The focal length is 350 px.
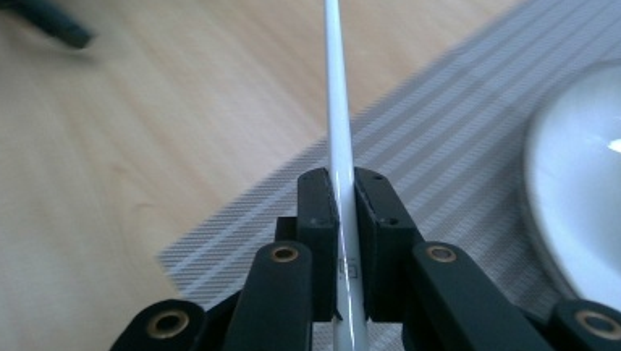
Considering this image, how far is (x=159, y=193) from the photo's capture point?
193 mm

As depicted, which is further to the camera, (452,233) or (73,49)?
(73,49)

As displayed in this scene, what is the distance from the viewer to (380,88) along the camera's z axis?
0.742 feet

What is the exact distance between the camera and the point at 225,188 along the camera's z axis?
19.5 centimetres

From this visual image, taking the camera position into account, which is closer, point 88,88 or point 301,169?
point 301,169

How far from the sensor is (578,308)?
5.9cm

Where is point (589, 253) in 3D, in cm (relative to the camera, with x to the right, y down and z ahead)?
(14.0, 3.9, 17.6)

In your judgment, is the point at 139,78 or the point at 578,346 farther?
the point at 139,78

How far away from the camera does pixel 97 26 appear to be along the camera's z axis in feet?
0.805

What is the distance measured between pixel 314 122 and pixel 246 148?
44mm

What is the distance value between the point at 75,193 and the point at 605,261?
280mm

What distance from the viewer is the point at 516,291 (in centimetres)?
17.4

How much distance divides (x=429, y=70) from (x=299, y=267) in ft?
0.667

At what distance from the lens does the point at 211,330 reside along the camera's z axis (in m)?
0.060

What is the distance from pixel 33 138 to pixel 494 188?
0.886ft

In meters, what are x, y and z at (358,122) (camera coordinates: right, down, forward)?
(0.029, -0.032, 0.215)

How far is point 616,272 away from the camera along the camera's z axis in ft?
0.567
